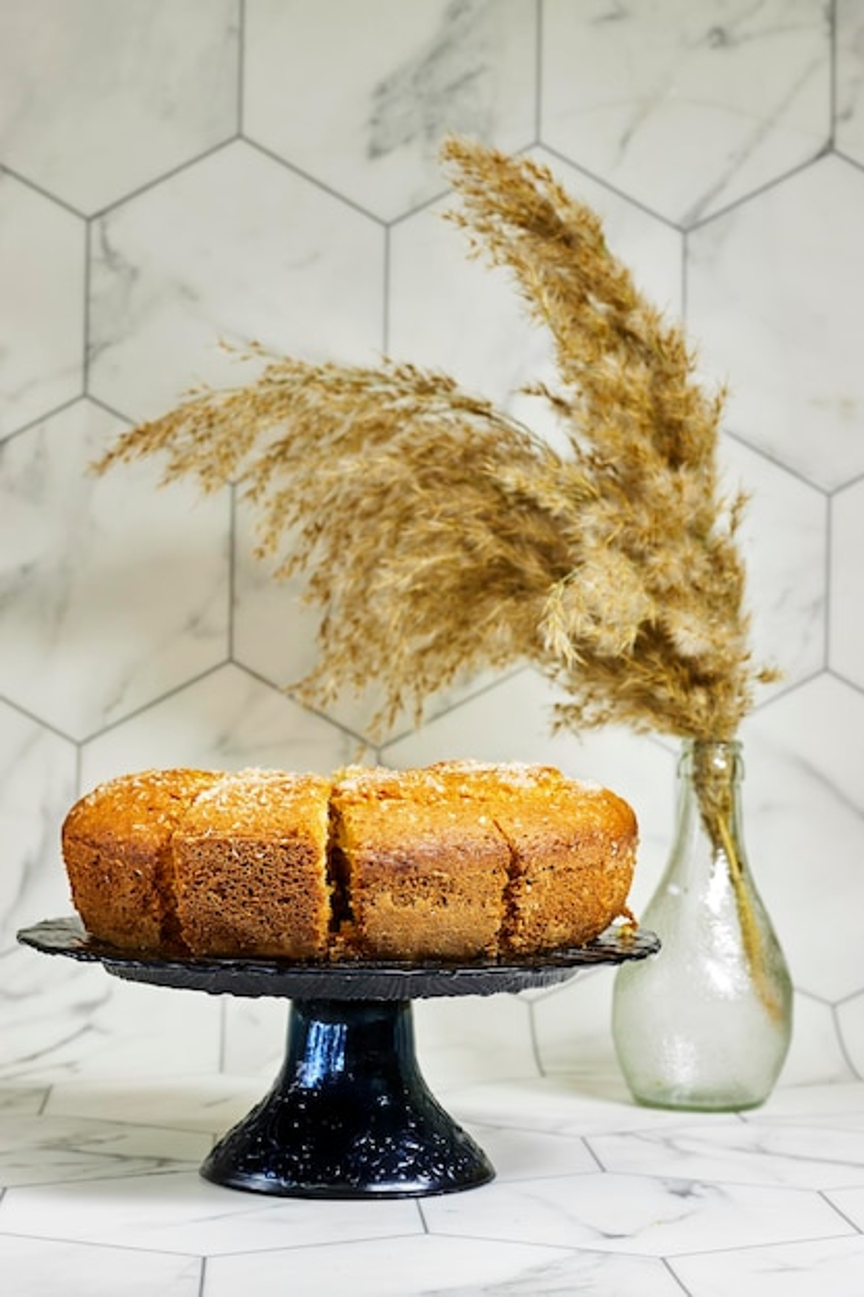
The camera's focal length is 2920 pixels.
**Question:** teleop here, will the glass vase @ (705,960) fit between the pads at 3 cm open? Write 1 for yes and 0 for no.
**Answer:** 0

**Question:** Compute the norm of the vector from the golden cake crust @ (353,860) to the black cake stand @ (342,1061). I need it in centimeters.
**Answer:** Roughly 11.3 cm in a straight line.

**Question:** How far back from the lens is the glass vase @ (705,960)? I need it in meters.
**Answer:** Approximately 1.441 m.

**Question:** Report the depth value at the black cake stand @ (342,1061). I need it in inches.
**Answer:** It's about 50.2 in away.

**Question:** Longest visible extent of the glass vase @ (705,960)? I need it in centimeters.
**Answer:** It's about 18.1 cm long.

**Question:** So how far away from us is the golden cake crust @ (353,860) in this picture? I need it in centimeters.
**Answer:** Depth: 121.1 cm.

